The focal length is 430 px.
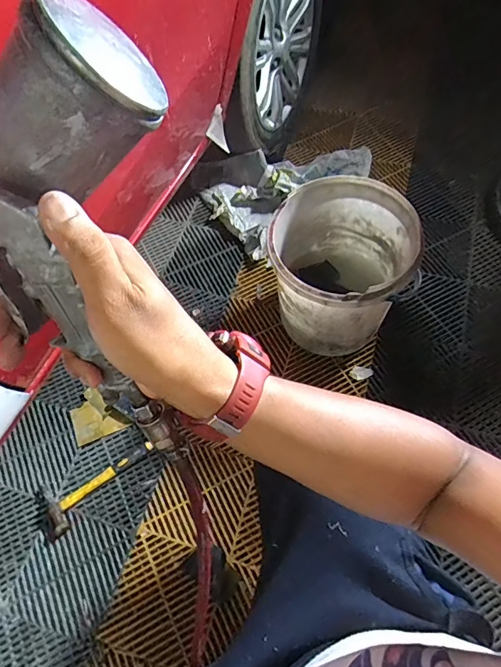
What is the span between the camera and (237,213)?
4.026 feet

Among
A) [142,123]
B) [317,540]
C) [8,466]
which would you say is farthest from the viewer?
[8,466]

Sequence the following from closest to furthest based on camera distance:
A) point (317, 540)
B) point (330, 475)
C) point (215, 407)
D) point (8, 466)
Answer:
point (215, 407) → point (330, 475) → point (317, 540) → point (8, 466)

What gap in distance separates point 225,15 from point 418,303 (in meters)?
0.747

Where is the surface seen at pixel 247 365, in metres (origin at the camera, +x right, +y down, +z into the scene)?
(-0.002, 0.021, 0.284)

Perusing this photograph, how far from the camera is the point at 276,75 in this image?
1.188 meters

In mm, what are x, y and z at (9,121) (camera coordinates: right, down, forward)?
(-123, -108, 217)

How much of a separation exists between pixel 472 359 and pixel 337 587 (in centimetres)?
65.5

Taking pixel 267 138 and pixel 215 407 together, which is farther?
pixel 267 138

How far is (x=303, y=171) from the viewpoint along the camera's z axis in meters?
1.204

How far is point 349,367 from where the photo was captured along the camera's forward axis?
3.348ft

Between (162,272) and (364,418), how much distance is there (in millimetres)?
930

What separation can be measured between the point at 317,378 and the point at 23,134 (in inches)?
34.57

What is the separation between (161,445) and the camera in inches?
12.61

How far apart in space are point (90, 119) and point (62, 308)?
0.345 feet

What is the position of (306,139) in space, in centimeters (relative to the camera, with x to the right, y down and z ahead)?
(17.8, -62.1, 136.1)

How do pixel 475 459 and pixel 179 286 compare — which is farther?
pixel 179 286

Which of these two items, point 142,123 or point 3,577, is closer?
point 142,123

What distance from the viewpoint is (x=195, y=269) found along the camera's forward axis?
3.860 ft

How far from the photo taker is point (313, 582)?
20.86 inches

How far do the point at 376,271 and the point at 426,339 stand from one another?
202mm

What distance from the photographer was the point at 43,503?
0.915 metres

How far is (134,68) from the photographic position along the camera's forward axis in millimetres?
232
